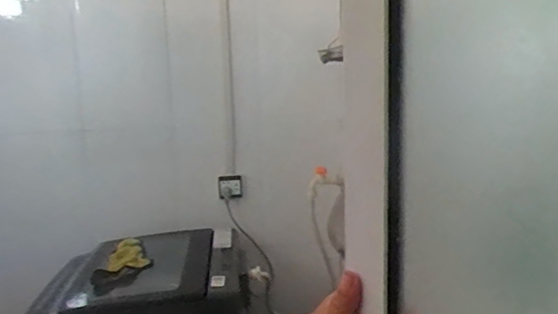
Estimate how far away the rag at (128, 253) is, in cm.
151.1
